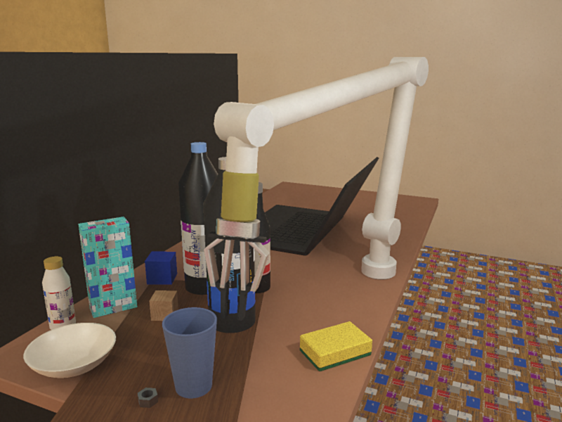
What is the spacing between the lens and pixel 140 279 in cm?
108.4

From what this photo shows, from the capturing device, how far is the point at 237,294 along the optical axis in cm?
85.2

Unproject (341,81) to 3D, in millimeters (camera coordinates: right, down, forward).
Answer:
(107, -227, 849)

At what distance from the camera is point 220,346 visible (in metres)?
0.833

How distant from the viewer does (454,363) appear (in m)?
2.051

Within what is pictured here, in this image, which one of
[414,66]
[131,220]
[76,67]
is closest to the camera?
[414,66]

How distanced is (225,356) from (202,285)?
0.230 m

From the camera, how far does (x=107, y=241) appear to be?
89.4cm

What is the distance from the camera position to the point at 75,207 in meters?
1.205

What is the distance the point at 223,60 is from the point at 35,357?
1288 mm

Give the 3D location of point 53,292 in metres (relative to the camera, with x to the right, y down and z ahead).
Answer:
(-0.405, 0.144, 0.858)

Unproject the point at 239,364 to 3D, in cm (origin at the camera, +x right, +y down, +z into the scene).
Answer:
(-6.8, 25.0, 78.4)

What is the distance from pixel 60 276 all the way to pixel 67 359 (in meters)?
0.151

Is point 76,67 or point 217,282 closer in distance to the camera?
point 217,282

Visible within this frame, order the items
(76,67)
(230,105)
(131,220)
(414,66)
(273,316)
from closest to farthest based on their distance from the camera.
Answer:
(230,105) < (273,316) < (414,66) < (76,67) < (131,220)

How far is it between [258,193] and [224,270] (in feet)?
0.899

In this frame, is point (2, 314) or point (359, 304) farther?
point (2, 314)

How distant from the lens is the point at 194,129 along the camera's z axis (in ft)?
5.428

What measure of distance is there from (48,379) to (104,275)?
0.701ft

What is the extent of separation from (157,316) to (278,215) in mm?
641

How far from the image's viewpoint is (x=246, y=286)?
0.730 metres

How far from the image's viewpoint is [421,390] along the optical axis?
188.7 cm
